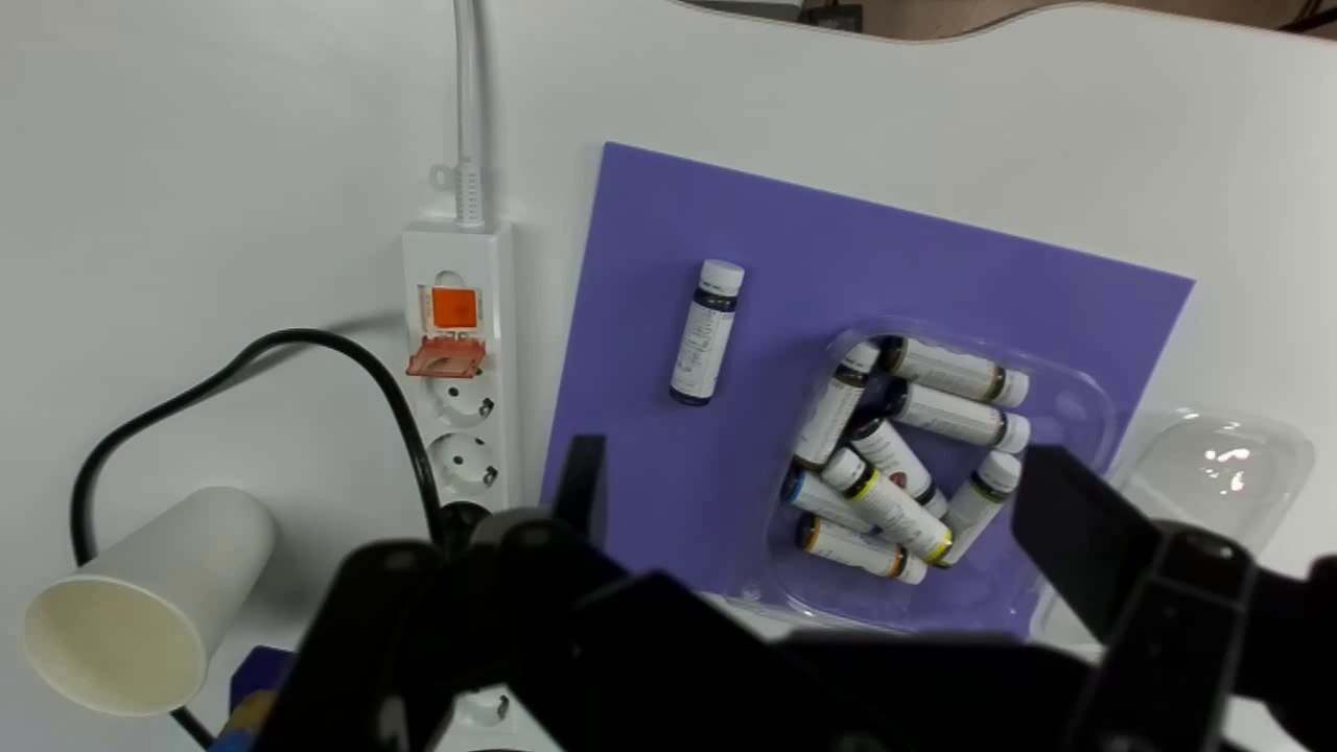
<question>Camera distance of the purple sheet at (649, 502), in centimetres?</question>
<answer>That's 47.4 centimetres.</answer>
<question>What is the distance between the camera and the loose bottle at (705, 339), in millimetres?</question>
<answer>Roughly 406 millimetres from the viewpoint.</answer>
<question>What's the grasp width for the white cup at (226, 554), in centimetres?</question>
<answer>Around 8.4 centimetres, I'd say.</answer>
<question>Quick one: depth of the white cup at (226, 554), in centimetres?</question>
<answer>Approximately 42.8 centimetres.</answer>
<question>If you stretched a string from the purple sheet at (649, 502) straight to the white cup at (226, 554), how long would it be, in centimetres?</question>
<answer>24.0 centimetres or so.</answer>
